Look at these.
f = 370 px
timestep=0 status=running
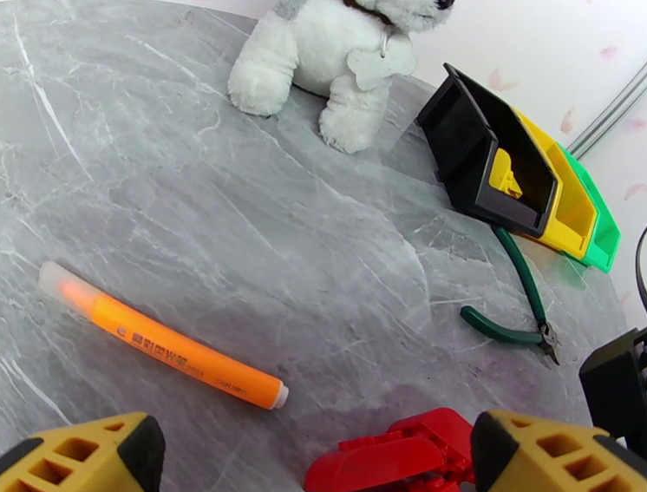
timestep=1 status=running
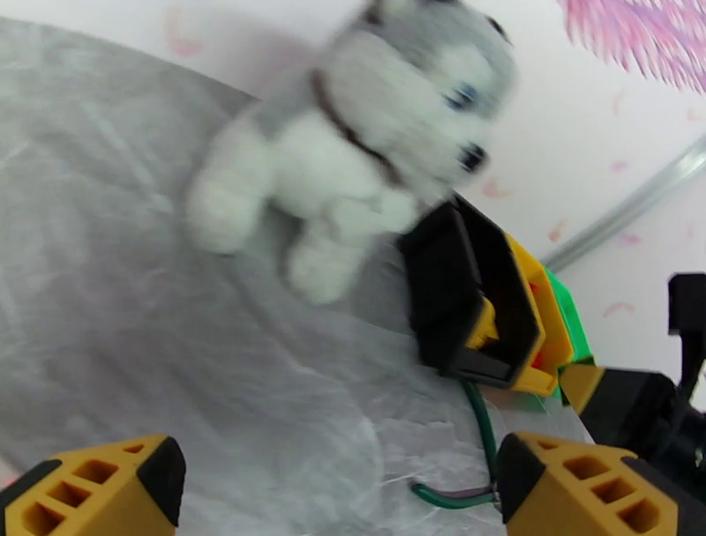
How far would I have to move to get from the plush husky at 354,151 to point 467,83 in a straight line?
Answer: ~7.4 cm
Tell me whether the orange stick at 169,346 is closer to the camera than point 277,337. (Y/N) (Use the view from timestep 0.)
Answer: Y
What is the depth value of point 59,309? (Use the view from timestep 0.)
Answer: ~13.7 cm
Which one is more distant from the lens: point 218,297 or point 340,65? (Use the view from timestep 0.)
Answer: Point 340,65
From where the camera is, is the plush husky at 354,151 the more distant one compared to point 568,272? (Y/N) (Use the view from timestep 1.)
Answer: N
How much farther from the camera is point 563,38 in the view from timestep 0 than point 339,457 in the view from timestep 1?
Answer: 20.9 cm
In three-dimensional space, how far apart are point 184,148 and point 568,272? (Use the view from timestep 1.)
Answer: ~76.1 cm
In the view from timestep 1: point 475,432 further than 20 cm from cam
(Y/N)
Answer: Y
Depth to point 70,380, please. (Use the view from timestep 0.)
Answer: ~12.4 cm
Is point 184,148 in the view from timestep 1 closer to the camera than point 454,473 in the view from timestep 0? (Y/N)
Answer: N
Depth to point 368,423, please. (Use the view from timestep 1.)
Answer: ~24.8 cm
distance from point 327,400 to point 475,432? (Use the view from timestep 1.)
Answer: ~17.6 cm
